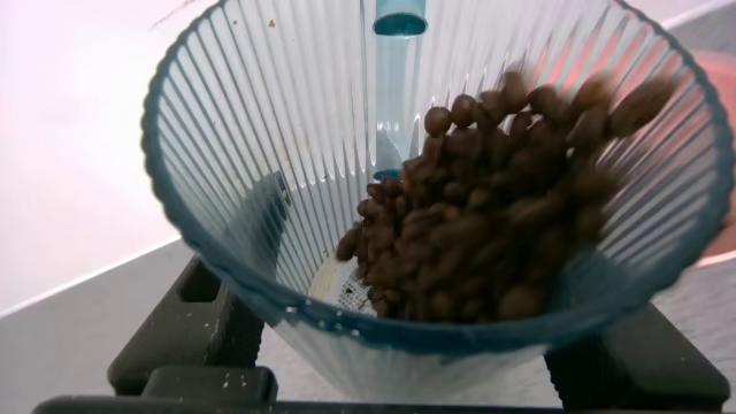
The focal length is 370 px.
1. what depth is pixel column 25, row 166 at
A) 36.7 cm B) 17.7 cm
A) 36.7 cm
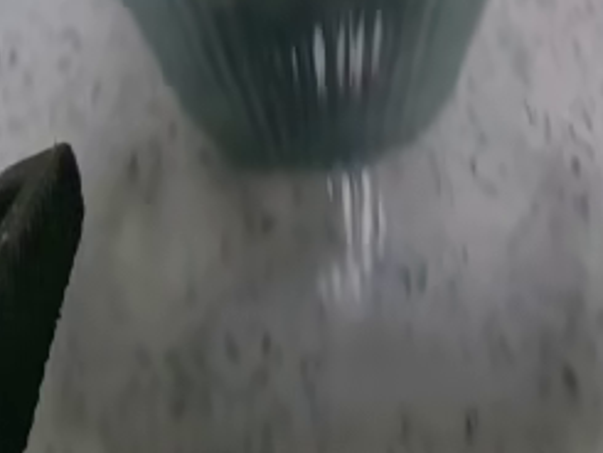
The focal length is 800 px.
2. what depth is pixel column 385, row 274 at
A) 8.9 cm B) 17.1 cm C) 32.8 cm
B) 17.1 cm
